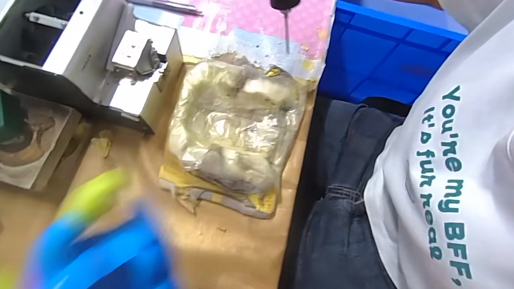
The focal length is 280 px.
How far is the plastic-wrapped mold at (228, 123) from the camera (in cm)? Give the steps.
Opposite edges: (273, 65), (232, 192)
Physical size ≈ 17.7 cm
Size in the image = √((273 − 232)² + (192 − 65)²) = 133 px
Depth = focal length × physical size ÷ size in the image = 280 × 17.7 ÷ 133 = 37.3 cm
